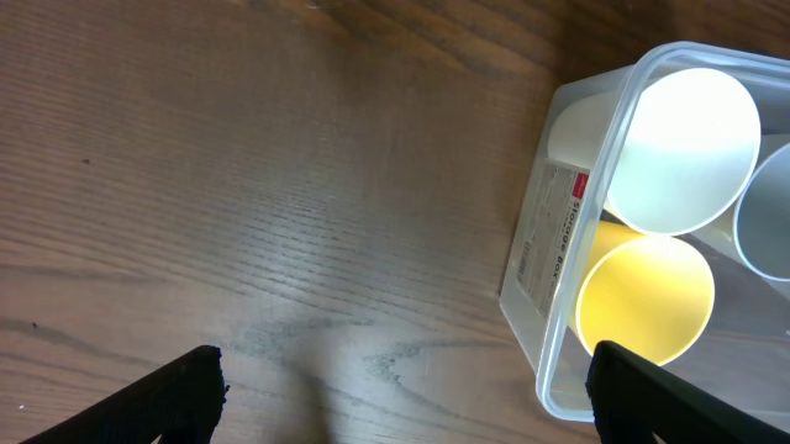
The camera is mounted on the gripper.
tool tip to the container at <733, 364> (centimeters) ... 38.1
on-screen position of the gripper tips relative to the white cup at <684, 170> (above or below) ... below
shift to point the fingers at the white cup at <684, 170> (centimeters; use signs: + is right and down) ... 14.1, -0.9
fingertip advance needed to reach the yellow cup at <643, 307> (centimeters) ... 11.9
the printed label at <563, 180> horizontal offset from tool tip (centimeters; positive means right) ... 9.0
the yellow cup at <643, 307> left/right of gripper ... right
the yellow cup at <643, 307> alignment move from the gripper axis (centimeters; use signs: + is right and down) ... 14.6, 7.7
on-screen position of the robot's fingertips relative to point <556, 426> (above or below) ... above
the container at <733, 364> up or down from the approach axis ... down
